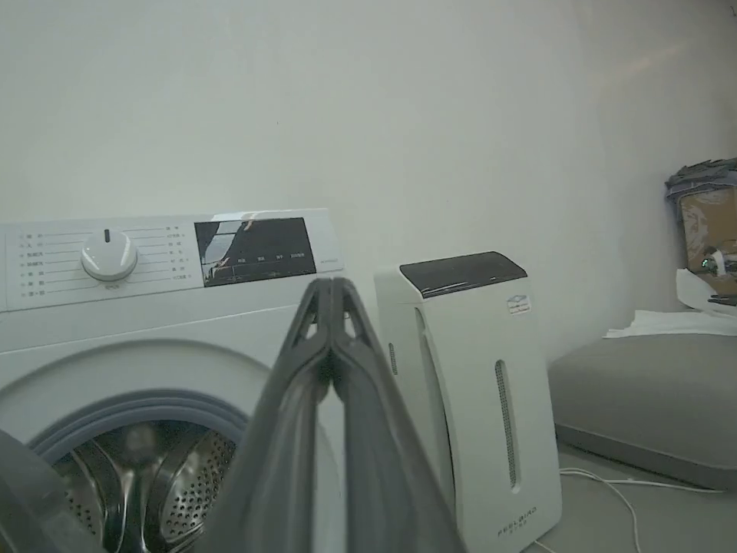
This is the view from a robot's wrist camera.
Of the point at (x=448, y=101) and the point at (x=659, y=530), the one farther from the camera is the point at (x=448, y=101).
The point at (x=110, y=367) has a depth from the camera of 39.2 centimetres.
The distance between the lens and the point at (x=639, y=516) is 104.8 centimetres.
